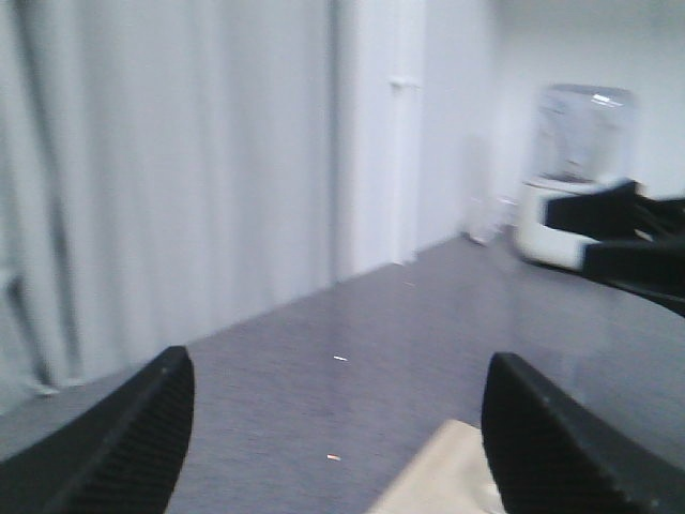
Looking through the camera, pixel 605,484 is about 7 cm away.
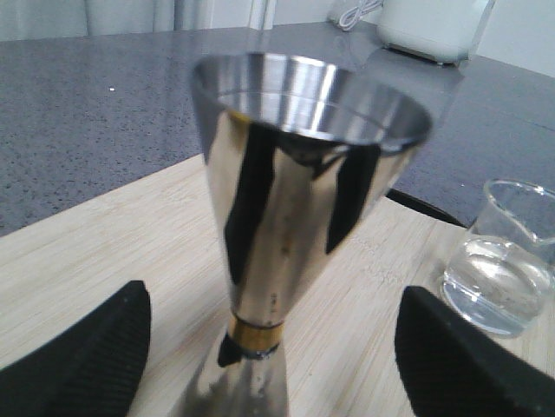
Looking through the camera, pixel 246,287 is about 9 cm away.
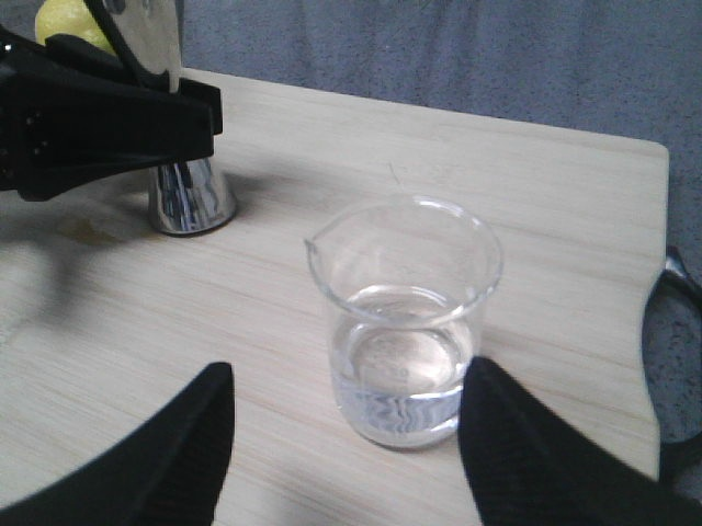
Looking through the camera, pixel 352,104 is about 33 cm away.
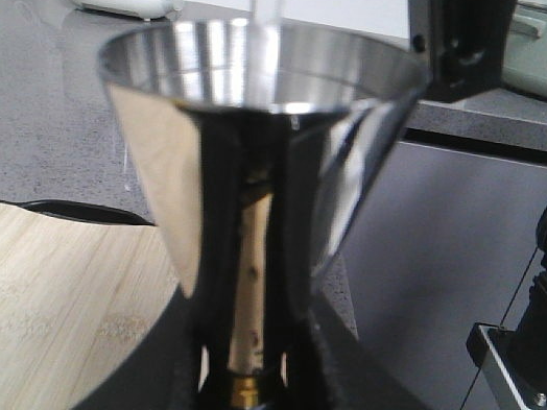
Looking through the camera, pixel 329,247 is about 8 cm away.
